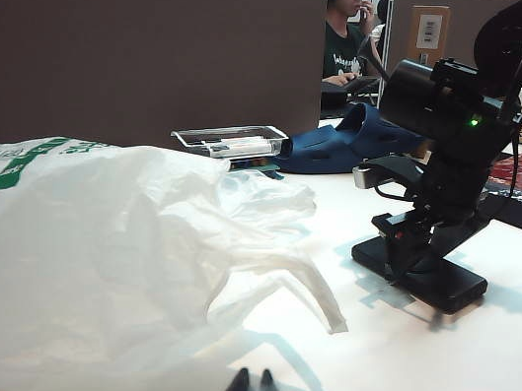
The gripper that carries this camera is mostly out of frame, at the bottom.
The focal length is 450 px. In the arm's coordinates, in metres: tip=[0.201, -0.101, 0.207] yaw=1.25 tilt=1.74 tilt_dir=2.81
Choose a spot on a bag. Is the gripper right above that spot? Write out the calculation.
Bag: at (122, 256)
Where the gripper would land: below the image
Offset right in the image ~ -0.113 m
Offset up in the image ~ 0.201 m
Image right, in the arm's axes = (cos(yaw), sin(yaw)) = (cos(1.25), sin(1.25)) = (0.315, 0.949)
Image up, in the arm's axes = (-sin(yaw), cos(yaw)) = (-0.949, 0.315)
Move = offset right * image right + offset up * image up = -0.113 * (0.315, 0.949) + 0.201 * (-0.949, 0.315) = (-0.226, -0.044) m
Target = tip + move = (0.201, -0.101) + (-0.226, -0.044) = (-0.025, -0.145) m
Length of the move = sqrt((-0.226)**2 + (-0.044)**2) = 0.230 m
Lined up (within 0.02 m)? 0.230 >= 0.02, so no
